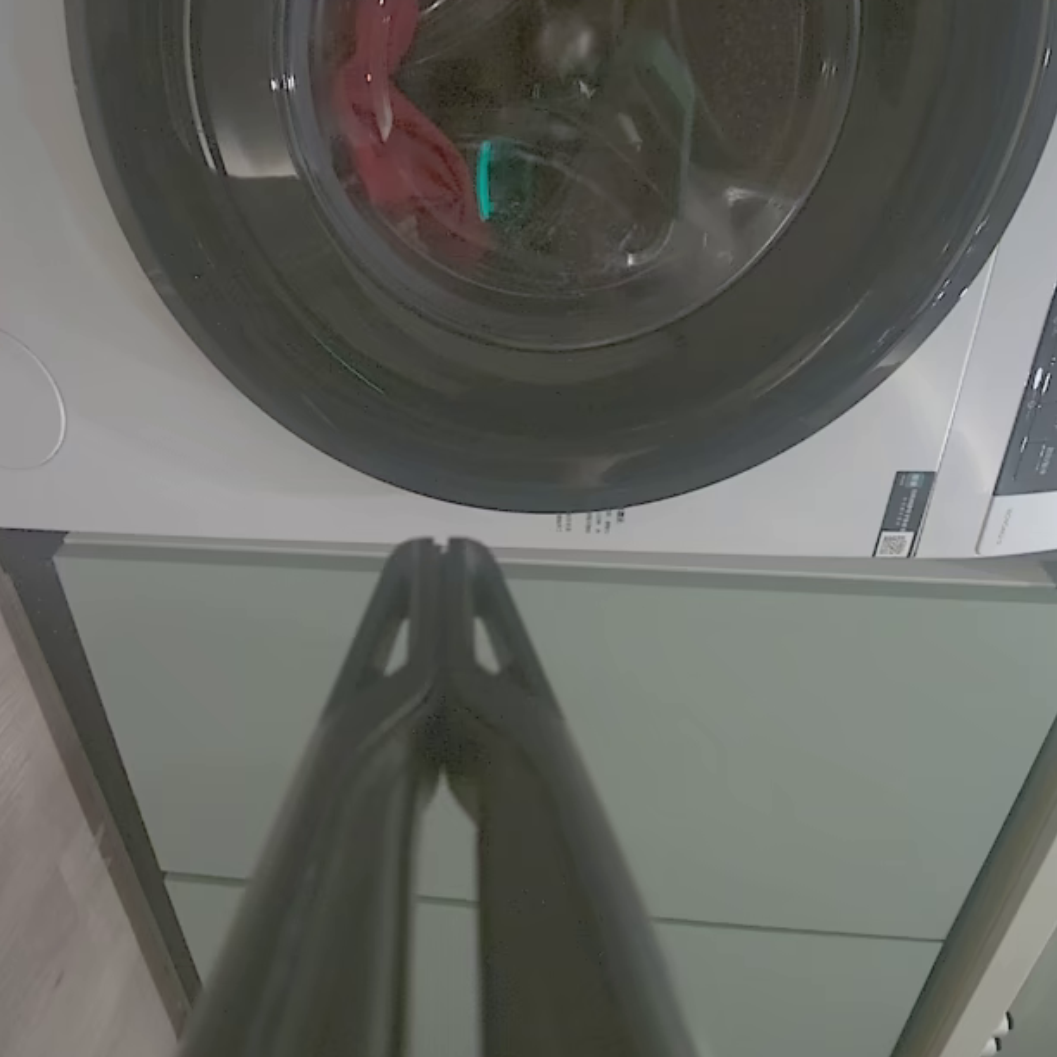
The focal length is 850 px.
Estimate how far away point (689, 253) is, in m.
0.508
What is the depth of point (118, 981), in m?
0.991
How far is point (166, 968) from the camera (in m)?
1.102
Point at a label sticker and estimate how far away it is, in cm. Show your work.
Position in the image: (916, 482)
Edge pixels: (892, 556), (916, 471)
Apparent size = √((916 - 892)² + (556 - 471)²) = 88 px
Actual size ≈ 6.2 cm
Depth = focal length × actual size / apparent size = 850 × 6.2 / 88 = 59.9 cm
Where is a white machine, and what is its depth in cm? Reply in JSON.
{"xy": [116, 444], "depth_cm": 61.7}
